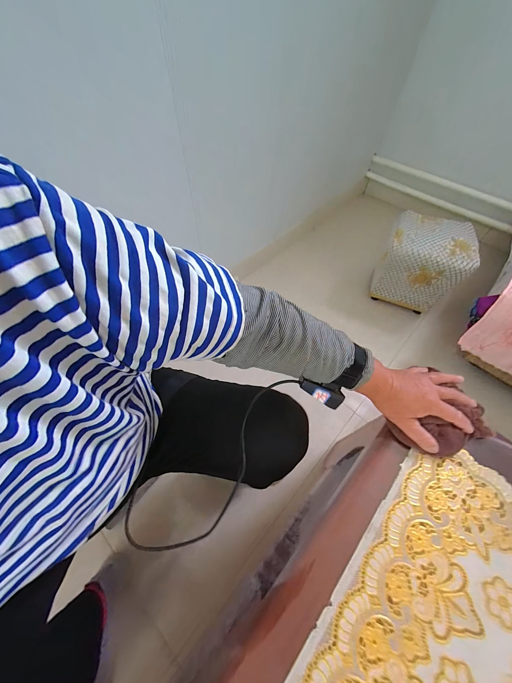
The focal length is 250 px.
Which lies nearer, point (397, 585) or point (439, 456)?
point (397, 585)

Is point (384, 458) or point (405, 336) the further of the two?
point (405, 336)

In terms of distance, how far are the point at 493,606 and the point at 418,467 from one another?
147 millimetres

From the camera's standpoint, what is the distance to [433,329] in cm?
128.4

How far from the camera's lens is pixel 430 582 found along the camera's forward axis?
11.54 inches

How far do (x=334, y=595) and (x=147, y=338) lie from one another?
35.9 centimetres

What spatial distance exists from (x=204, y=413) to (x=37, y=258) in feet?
1.286

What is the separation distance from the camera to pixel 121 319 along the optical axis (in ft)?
0.611

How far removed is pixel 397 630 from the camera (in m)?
0.272

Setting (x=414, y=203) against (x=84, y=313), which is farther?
(x=414, y=203)

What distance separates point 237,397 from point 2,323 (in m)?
0.373

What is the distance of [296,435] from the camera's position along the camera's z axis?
17.90 inches

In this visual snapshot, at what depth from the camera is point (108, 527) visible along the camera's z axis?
2.313ft

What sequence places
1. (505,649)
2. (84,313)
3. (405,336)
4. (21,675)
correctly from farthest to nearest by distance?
(405,336)
(21,675)
(505,649)
(84,313)

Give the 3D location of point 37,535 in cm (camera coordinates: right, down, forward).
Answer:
(-20.4, 18.2, 23.0)

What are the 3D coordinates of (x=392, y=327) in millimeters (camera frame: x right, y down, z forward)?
(603, -63, 1080)

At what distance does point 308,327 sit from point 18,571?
38.5 cm

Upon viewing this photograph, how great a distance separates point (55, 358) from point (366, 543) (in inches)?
15.63

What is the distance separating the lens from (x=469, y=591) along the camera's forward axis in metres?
0.290

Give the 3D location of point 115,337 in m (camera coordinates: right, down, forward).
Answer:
(-0.110, -0.003, 0.192)

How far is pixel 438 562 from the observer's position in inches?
11.95

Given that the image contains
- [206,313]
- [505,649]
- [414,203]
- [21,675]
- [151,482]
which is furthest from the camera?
[414,203]

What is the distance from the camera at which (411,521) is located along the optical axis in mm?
326
